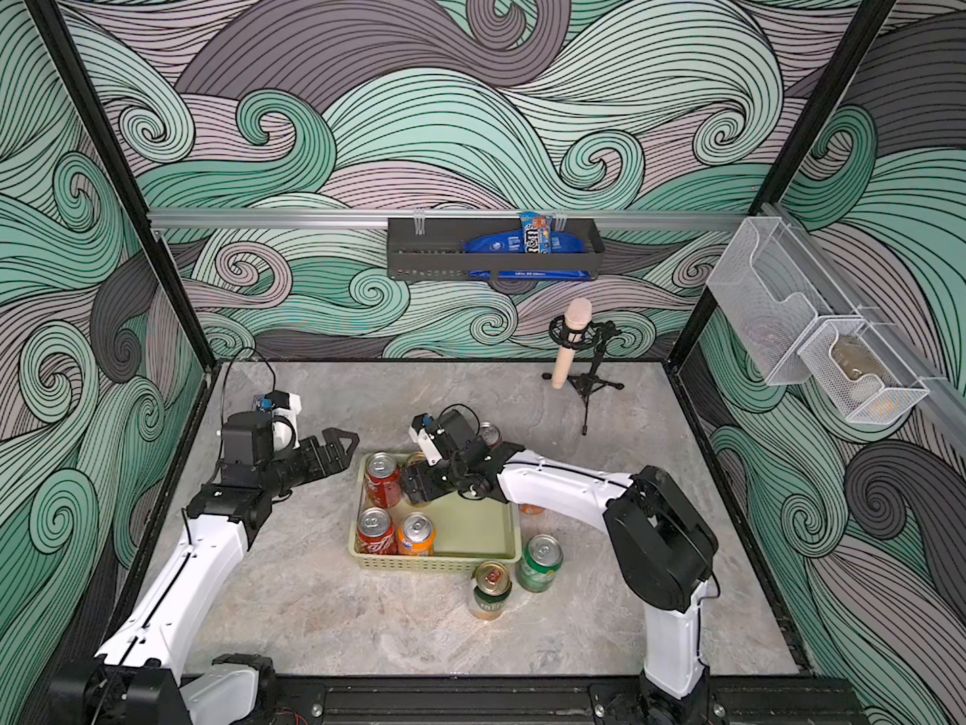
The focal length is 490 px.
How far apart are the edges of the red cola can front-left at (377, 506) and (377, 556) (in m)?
0.082
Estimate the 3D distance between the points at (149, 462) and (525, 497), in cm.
79.2
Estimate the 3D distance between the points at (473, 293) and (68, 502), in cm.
87.5
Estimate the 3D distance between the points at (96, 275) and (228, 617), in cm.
63.4
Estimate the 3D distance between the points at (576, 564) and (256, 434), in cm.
62.8
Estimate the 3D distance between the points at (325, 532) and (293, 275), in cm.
56.3
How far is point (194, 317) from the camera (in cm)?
116.3
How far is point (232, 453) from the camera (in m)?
0.617
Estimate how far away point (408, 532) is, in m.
0.827
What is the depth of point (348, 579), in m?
0.888
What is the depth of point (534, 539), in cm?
80.7
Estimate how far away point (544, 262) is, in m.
0.902
